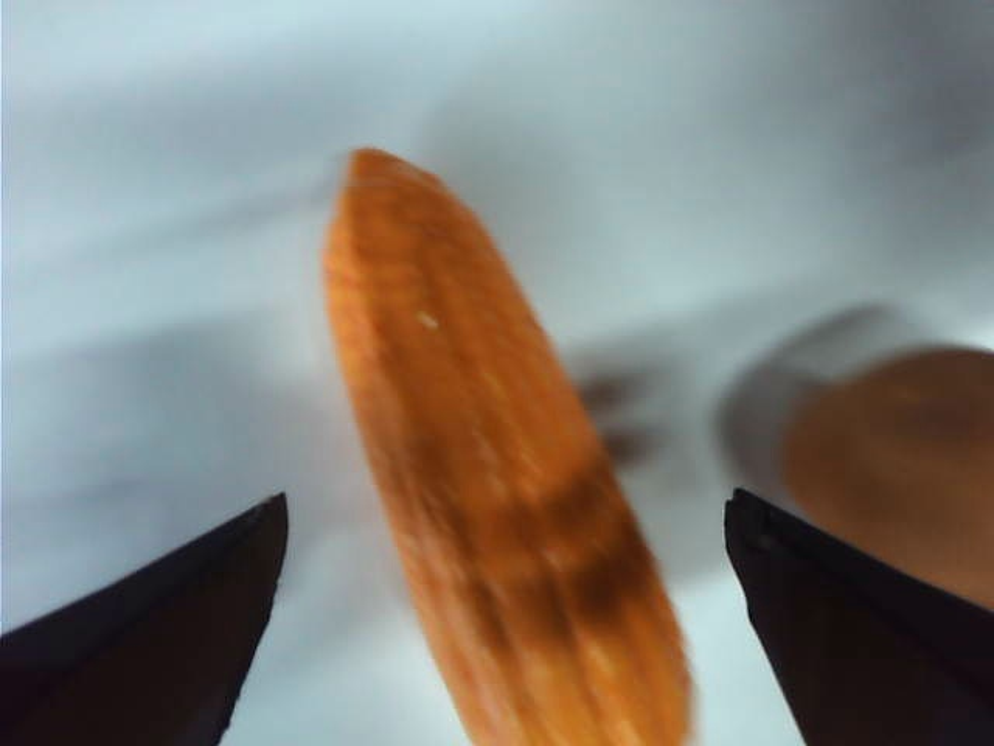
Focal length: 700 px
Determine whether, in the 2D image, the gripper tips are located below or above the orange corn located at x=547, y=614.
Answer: above
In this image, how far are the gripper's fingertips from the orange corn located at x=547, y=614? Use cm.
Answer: approx 2.0 centimeters
